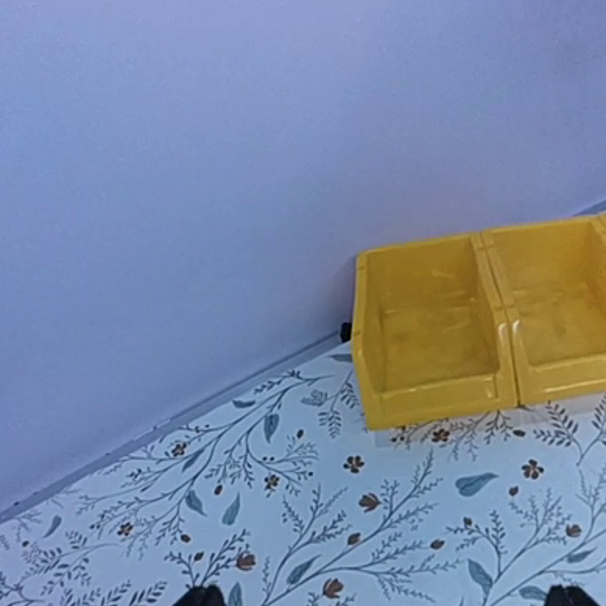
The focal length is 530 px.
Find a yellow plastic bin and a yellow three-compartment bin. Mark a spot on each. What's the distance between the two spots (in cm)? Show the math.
Yellow plastic bin: pixel (430, 337), depth ≈ 51.1 cm
Yellow three-compartment bin: pixel (535, 313), depth ≈ 50.5 cm
Gap across the image ≈ 10.5 cm
Depth gap = 51.1 - 50.5 = 0.6 cm
Straight-line distance = sqrt(gap across the image^2 + depth gap^2) = sqrt(10.5^2 + 0.6^2) = 10.5 cm
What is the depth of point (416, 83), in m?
0.460
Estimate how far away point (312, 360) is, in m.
0.524
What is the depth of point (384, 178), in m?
0.500
